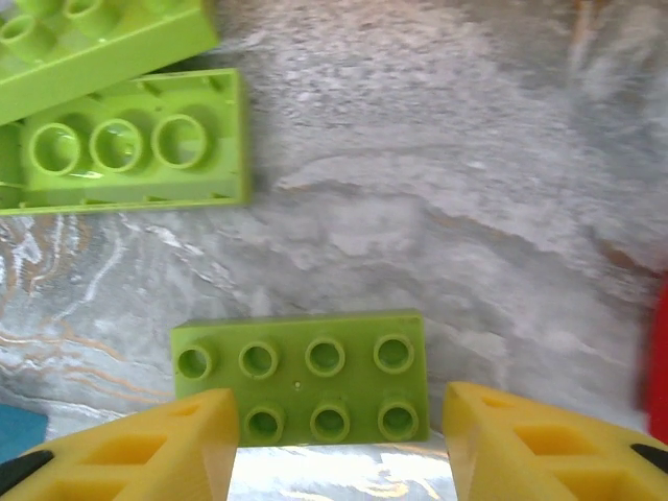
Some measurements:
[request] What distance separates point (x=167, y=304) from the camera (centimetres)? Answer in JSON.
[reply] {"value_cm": 11}
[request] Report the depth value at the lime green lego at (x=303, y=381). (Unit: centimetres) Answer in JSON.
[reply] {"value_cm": 10}
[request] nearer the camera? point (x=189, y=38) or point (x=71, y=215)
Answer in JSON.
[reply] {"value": "point (x=189, y=38)"}
